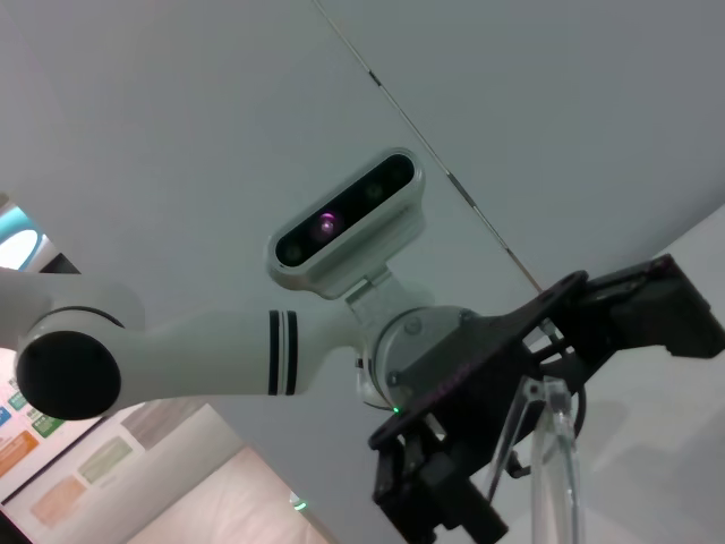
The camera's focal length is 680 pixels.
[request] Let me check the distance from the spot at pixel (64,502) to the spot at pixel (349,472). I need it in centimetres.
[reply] Somewhere around 268 cm.
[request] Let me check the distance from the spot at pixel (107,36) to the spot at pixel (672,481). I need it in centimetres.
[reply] Somewhere around 58 cm.
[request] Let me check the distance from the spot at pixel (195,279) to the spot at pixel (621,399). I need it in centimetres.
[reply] Somewhere around 41 cm.
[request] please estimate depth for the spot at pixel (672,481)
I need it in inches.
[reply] About 18 in.
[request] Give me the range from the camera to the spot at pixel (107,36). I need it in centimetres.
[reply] Its depth is about 61 cm.
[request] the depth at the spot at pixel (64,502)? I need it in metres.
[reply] 2.99 m, roughly.
